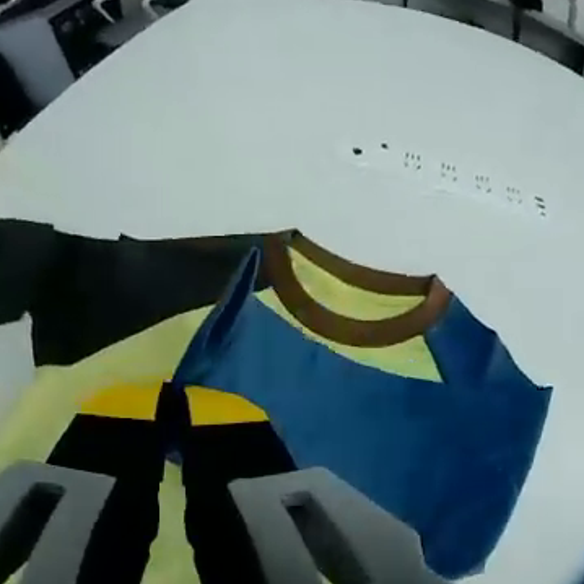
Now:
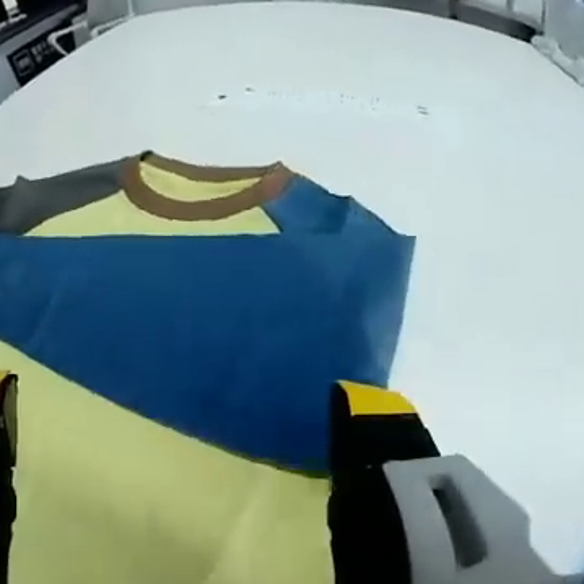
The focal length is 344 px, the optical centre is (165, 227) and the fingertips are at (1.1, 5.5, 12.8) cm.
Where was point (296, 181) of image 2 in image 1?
[452, 303]
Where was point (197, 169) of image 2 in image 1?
[348, 268]
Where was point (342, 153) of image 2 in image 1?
[472, 257]
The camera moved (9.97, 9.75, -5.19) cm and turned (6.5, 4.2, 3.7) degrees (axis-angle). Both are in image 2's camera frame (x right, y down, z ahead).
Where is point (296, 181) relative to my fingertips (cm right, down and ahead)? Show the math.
Match in image 1: (452, 303)
Lens distortion: too large to triangulate
Depth ≈ 24.4 cm
Right of the camera ≈ 9.8 cm
Down from the camera ≈ -3.5 cm
From the fingertips = (right, down, depth) − fingertips = (9.8, -3.5, 24.4) − (1.1, 5.5, 12.8) = (8.7, -9.0, 11.6) cm
Would closing now pinch that exact spot? no
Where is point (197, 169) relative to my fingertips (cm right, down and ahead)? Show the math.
Match in image 1: (348, 268)
Lens distortion: too large to triangulate
Depth ≈ 28.3 cm
Right of the camera = (x − centre x) × depth / focal length = (197 − 165) × 28.3 / 344 = 2.6 cm
Down from the camera = (y − centre y) × depth / focal length = (169 − 227) × 28.3 / 344 = -4.8 cm
From the fingertips = (right, down, depth) − fingertips = (2.6, -4.8, 28.3) − (1.1, 5.5, 12.8) = (1.5, -10.3, 15.5) cm
Would closing now pinch that exact spot? no
